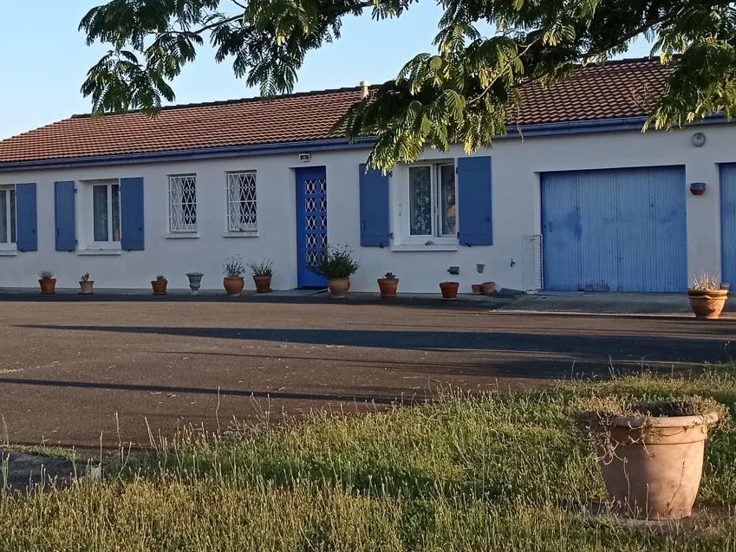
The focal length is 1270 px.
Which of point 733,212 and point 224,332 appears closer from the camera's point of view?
point 224,332

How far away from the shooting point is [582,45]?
7599 millimetres

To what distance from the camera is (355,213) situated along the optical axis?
69.6 ft

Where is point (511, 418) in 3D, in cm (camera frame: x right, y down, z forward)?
(82, 83, 757)

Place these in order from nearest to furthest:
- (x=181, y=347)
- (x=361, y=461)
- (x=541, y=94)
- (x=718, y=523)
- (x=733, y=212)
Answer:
1. (x=718, y=523)
2. (x=361, y=461)
3. (x=181, y=347)
4. (x=733, y=212)
5. (x=541, y=94)

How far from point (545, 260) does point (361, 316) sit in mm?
4308

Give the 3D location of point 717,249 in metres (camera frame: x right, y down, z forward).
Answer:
(4.71, -0.38, 18.03)

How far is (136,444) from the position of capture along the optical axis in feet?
23.3

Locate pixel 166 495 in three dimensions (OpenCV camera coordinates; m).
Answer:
(-0.88, 0.96, 5.57)

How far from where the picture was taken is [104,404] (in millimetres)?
8685

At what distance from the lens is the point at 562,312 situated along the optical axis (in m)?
16.8

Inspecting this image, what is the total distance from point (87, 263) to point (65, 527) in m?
19.3

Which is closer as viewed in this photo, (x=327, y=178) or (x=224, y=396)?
(x=224, y=396)

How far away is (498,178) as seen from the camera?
775 inches

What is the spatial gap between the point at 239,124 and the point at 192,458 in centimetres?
1789

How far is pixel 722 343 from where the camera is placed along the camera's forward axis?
12327mm

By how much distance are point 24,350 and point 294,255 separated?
10.1 m

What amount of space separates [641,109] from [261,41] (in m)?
11.6

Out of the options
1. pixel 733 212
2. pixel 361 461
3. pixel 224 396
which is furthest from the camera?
pixel 733 212

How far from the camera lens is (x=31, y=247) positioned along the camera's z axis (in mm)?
24471

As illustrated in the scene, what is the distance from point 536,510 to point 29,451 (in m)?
2.97

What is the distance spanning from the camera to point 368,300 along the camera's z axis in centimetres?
1958

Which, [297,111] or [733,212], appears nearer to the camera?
[733,212]
